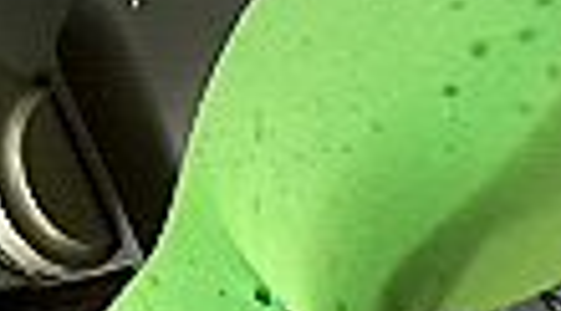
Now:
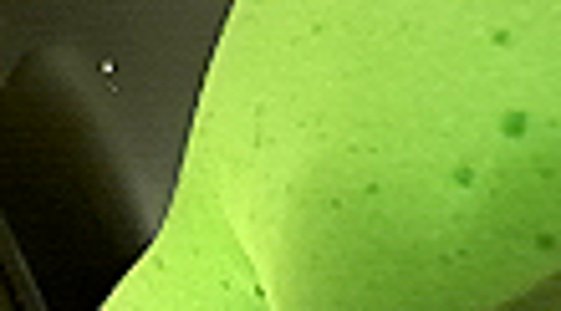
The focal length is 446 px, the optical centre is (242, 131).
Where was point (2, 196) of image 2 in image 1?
[70, 81]
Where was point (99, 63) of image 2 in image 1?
[129, 0]
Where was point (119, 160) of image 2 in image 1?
[142, 66]
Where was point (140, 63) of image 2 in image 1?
[157, 1]
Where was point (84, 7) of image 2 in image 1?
out of view
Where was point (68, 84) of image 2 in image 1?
[108, 13]
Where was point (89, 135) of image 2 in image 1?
[122, 48]
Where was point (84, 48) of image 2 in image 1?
out of view
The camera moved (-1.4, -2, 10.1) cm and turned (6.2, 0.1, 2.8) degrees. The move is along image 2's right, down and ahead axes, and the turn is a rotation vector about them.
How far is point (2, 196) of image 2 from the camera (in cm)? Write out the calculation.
Same point in image 1: (70, 81)
Lens distortion: small
Corrected for the turn = (70, 81) rotated by (-6.2, -0.1, -2.8) degrees = (69, 138)
Shift in x = 69 - 2 = 67 px
Pixels from centre = 69 - 242 = -173 px
Depth = (focal length * move right - pixels from centre * move ahead) / shift = (446 * (-1.4) - (-173) * 10.1) / 67 = (-624.4 - (-1747.3)) / 67 = 1122.9 / 67 = 16.8 cm
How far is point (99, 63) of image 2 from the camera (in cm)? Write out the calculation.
Same point in image 1: (129, 0)
Lens distortion: small
Corrected for the turn = (129, 0) rotated by (-6.2, -0.1, -2.8) degrees = (126, 56)
Shift in x = 126 - 99 = 27 px
Pixels from centre = 126 - 242 = -116 px
Depth = (focal length * move right - pixels from centre * move ahead) / shift = (446 * (-1.4) - (-116) * 10.1) / 27 = (-624.4 - (-1171.6)) / 27 = 547.2 / 27 = 20.3 cm
